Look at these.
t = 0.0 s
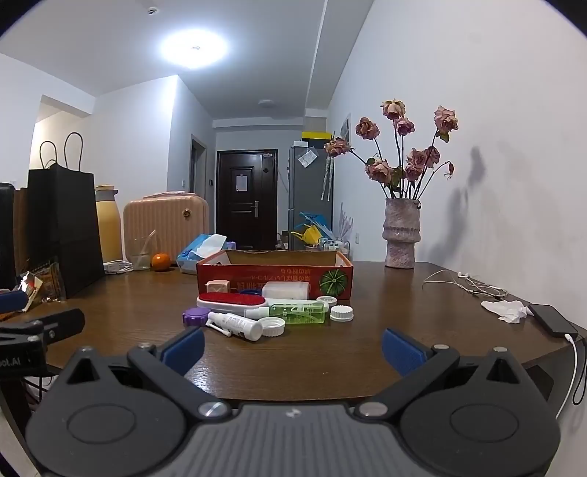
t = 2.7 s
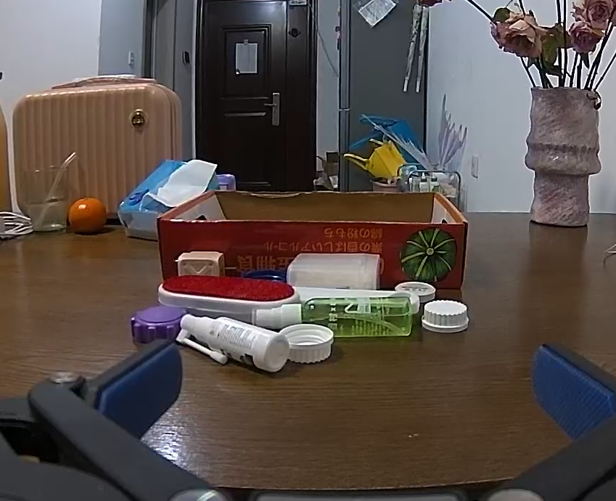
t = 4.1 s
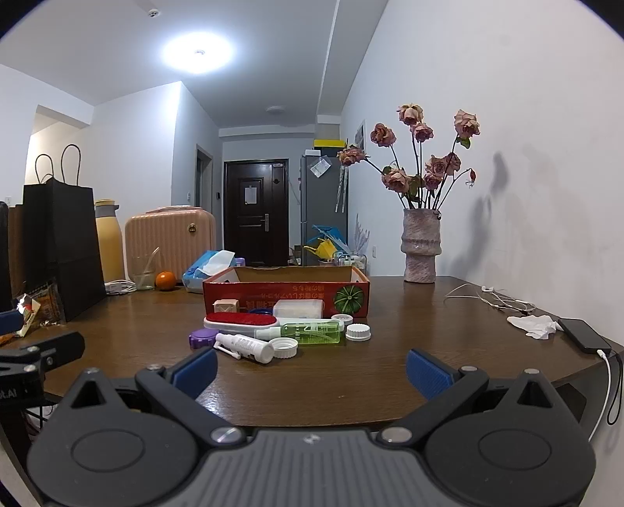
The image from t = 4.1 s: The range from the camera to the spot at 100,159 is 250.3 centimeters.
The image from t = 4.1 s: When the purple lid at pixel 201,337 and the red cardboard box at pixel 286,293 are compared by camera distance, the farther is the red cardboard box.
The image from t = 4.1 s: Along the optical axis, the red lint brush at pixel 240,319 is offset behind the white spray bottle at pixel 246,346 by 8.4 centimeters.
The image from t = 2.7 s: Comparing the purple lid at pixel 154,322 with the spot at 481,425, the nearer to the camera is the spot at 481,425.
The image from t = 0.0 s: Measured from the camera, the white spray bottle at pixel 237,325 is 36.3 centimeters away.
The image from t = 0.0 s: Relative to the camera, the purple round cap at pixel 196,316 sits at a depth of 39.9 centimeters.
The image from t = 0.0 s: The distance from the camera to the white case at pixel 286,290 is 48.5 centimeters.
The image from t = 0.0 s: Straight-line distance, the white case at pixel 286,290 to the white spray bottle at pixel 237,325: 14.3 centimeters.
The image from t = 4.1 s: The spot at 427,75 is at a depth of 104.2 centimeters.
